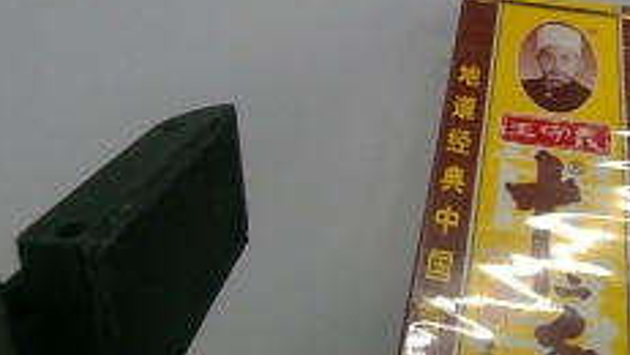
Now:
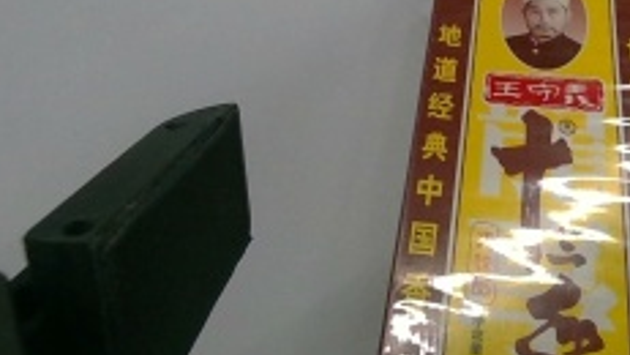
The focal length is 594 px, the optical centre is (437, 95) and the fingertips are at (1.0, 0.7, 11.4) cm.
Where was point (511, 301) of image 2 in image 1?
[520, 328]
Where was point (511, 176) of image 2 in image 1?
[523, 210]
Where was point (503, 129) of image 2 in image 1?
[516, 166]
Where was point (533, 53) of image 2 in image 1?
[546, 96]
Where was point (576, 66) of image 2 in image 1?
[586, 111]
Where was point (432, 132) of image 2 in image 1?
[450, 165]
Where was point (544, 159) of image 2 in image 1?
[554, 197]
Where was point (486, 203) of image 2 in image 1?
[499, 235]
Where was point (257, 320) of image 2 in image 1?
[275, 333]
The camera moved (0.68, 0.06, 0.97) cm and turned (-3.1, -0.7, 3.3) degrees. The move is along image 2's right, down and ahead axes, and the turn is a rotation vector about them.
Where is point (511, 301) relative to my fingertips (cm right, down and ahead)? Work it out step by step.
In image 1: (520, 328)
Lens distortion: small
With the camera's turn undone = (520, 328) rotated by (3.1, 0.7, -3.3) degrees = (538, 287)
Shift in x = 538 - 511 = 27 px
Pixels from centre = 538 - 437 = 101 px
Depth = (focal length × move right - pixels from centre × move ahead) / shift = (594 × 0.68 - 101 × 0.97) / 27 = (403.92 - 97.97) / 27 = 305.95 / 27 = 11.3 cm
Right of the camera = (x - centre x) × depth / focal length = (511 - 437) × 11.3 / 594 = 1.4 cm
Down from the camera = (y - centre y) × depth / focal length = (301 - 95) × 11.3 / 594 = 3.9 cm
From the fingertips = (right, down, depth) - fingertips = (1.4, 3.9, 11.3) - (1.0, 0.7, 11.4) = (0.4, 3.2, -0.1) cm
Between the fingers? no
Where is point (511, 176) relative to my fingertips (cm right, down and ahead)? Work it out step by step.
In image 1: (523, 210)
Lens distortion: small
With the camera's turn undone = (523, 210) rotated by (3.1, 0.7, -3.3) degrees = (535, 172)
Shift in x = 535 - 511 = 24 px
Pixels from centre = 535 - 437 = 98 px
Depth = (focal length × move right - pixels from centre × move ahead) / shift = (594 × 0.68 - 98 × 0.97) / 24 = (403.92 - 95.06) / 24 = 308.86 / 24 = 12.9 cm
Right of the camera = (x - centre x) × depth / focal length = (511 - 437) × 12.9 / 594 = 1.6 cm
Down from the camera = (y - centre y) × depth / focal length = (176 - 95) × 12.9 / 594 = 1.8 cm
From the fingertips = (right, down, depth) - fingertips = (1.6, 1.8, 12.9) - (1.0, 0.7, 11.4) = (0.6, 1.1, 1.5) cm
Between the fingers? maybe
